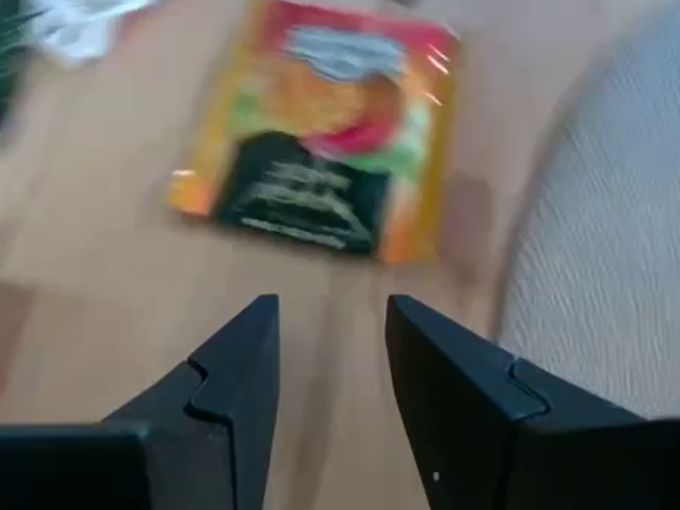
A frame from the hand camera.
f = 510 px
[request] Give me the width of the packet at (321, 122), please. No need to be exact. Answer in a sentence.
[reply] The packet at (321, 122) is approximately 7 centimetres in width.
